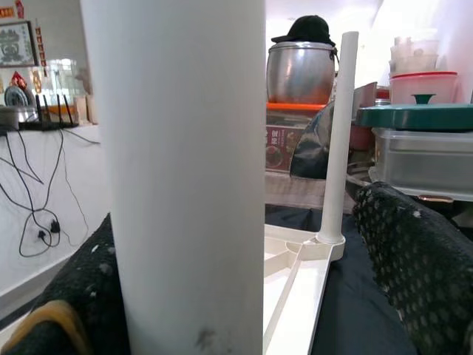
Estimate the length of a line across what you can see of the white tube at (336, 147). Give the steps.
Actual size ≈ 29.2 cm
Edges: (329, 242), (345, 32)
Size in pixels = sqrt((345 - 329)^2 + (242 - 32)^2) = 211 px
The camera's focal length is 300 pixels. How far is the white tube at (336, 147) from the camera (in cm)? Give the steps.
Distance = focal length * actual size / size in pixels = 300 * 29.2 / 211 = 41.5 cm
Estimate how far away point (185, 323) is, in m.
0.06
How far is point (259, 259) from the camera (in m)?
0.06
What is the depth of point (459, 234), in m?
0.07
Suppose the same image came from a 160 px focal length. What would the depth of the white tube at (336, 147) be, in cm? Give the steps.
Distance = focal length * actual size / size in pixels = 160 * 29.2 / 211 = 22.1 cm
